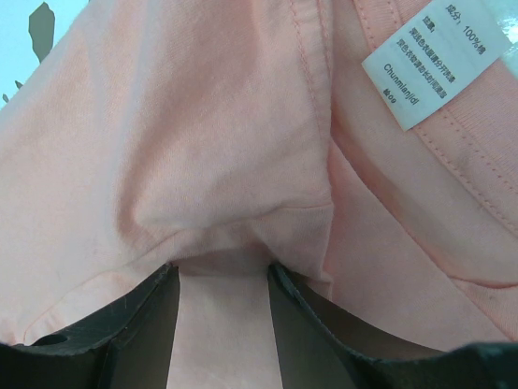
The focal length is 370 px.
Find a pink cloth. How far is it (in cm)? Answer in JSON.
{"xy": [217, 137], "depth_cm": 13.0}
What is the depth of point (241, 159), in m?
0.13
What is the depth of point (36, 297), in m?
0.20
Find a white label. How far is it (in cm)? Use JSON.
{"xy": [438, 53], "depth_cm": 10.8}
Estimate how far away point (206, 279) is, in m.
0.16
